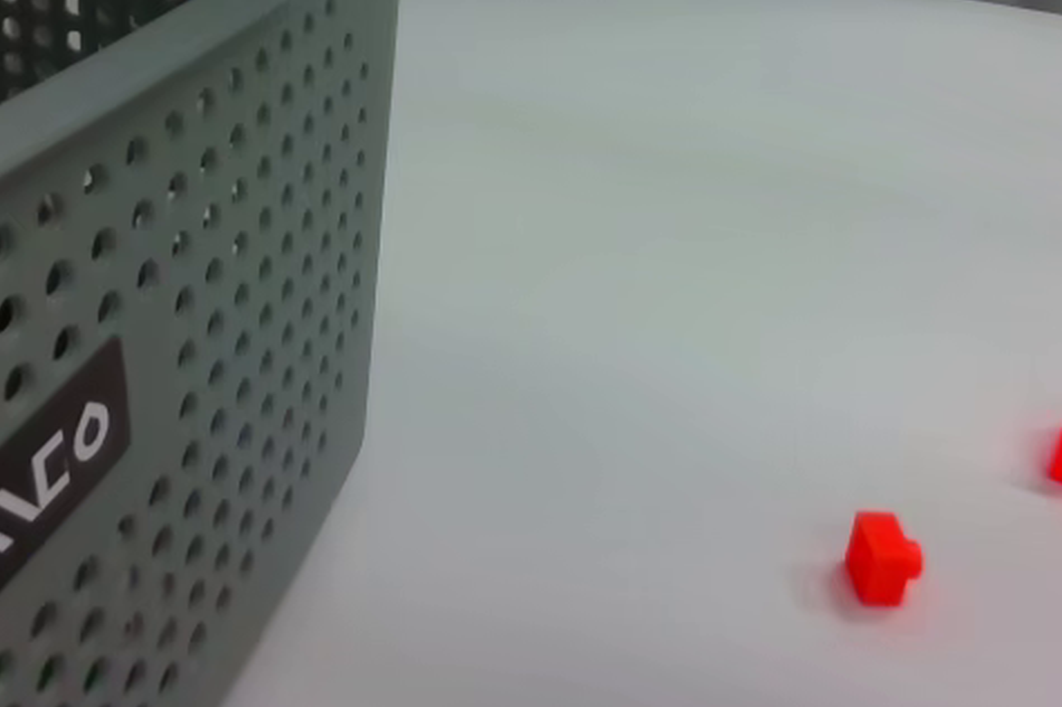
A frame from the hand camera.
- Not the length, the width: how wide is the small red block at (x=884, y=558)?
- roughly 0.7 in
